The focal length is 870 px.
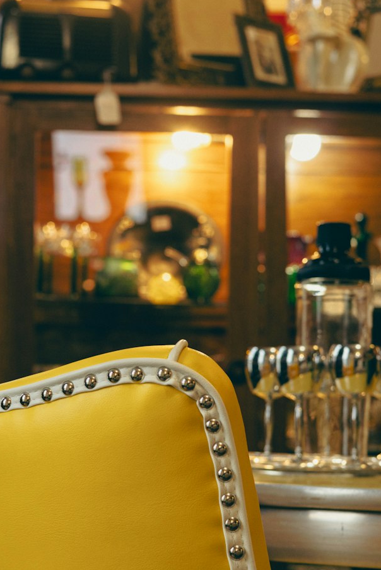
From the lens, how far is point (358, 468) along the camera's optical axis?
1110 millimetres

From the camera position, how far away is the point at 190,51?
2.48 metres

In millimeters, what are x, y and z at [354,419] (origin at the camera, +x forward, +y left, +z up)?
(1234, -232, -190)

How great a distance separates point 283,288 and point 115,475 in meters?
1.84

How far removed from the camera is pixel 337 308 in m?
1.41

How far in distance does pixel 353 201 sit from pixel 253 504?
82.9 inches

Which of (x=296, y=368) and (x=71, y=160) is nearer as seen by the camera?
(x=296, y=368)

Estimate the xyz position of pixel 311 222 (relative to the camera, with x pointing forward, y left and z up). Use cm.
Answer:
(257, -35, 18)

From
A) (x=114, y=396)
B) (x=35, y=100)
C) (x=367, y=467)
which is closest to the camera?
(x=114, y=396)

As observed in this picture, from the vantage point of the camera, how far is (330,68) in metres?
2.52

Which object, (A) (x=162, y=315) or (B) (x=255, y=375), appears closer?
(B) (x=255, y=375)

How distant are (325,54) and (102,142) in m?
0.67

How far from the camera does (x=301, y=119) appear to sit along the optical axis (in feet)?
8.17

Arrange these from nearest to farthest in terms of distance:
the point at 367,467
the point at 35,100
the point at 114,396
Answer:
the point at 114,396 → the point at 367,467 → the point at 35,100

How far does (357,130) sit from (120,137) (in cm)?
67

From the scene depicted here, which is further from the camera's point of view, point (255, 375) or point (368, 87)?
point (368, 87)

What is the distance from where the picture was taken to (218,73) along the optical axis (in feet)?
8.19

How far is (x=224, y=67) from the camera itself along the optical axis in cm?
251

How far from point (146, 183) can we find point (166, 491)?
2.05 meters

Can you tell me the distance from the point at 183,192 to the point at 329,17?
25.4 inches

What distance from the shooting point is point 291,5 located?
2.58 m

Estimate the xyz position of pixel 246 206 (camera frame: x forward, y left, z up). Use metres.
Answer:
(2.44, -0.15, 0.21)

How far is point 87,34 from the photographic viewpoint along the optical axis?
2.40 m
